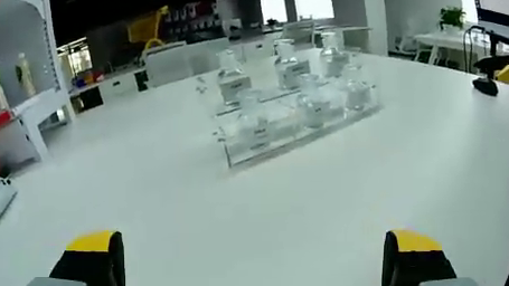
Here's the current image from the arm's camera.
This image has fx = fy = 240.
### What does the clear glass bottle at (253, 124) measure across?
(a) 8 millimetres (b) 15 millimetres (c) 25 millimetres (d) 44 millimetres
(d) 44 millimetres

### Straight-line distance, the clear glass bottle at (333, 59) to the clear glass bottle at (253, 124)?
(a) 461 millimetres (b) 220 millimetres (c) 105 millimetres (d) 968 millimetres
(b) 220 millimetres

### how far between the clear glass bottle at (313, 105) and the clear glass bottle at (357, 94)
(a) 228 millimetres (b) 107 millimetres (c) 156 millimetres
(b) 107 millimetres

